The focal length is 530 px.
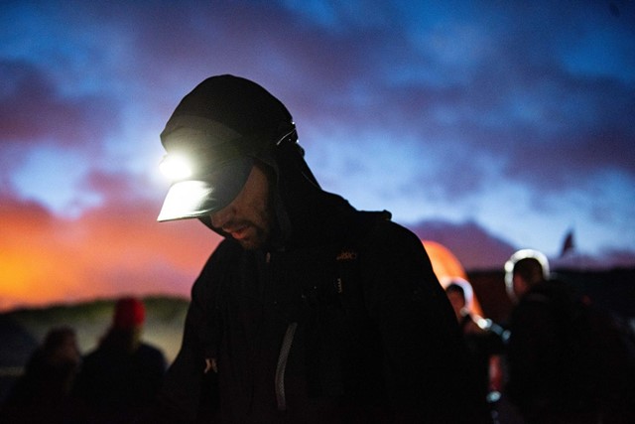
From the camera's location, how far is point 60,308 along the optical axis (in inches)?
955

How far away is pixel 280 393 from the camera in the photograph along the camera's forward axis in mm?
1678

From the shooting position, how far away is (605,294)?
1634 centimetres

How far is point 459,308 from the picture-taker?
18.0 feet

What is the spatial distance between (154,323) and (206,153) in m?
20.3

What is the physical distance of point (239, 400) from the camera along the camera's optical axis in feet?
5.86

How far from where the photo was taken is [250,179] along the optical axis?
6.39 feet

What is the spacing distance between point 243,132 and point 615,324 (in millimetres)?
3800

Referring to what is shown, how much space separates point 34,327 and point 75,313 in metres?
1.97

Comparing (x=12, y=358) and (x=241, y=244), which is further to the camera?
(x=12, y=358)

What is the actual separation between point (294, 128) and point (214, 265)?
629mm

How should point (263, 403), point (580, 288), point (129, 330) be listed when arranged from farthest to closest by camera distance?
1. point (580, 288)
2. point (129, 330)
3. point (263, 403)

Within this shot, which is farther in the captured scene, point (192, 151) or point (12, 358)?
point (12, 358)

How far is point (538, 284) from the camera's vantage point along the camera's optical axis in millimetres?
4344

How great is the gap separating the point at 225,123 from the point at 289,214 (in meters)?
0.41

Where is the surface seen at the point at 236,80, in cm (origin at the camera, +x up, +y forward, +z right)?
(52, 211, -32)

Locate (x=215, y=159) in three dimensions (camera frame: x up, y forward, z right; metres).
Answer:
(0.19, 1.90, -0.36)

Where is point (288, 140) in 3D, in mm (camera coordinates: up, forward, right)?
(281, 2084, -115)

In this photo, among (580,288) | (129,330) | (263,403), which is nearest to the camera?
(263,403)

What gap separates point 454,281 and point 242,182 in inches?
175

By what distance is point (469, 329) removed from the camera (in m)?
5.30

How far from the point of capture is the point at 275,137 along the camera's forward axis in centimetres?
201

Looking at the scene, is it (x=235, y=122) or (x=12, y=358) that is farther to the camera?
(x=12, y=358)
